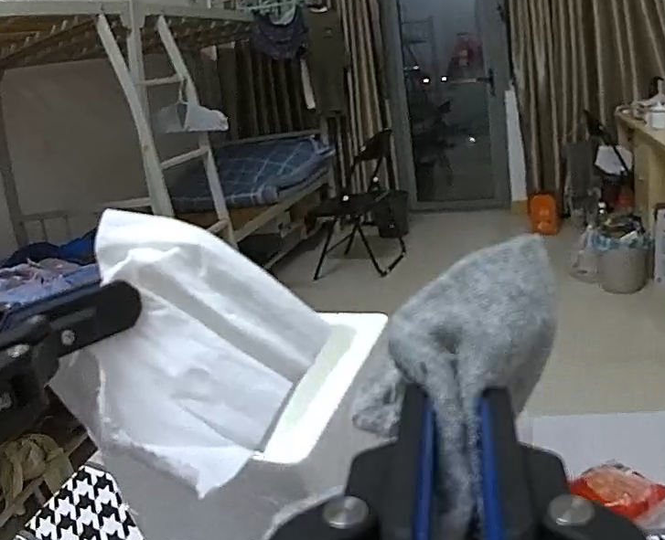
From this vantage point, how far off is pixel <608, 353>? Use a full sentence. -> In this image, the depth of pixel <608, 353> is roughly 6.3 feet.
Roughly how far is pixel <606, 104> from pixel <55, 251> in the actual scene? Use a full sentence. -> The straight-line distance between pixel <606, 104> and pixel <55, 251> is 10.9 feet.
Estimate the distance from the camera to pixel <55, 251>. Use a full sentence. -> From the look of it, pixel <55, 251> is 7.2 feet from the camera.
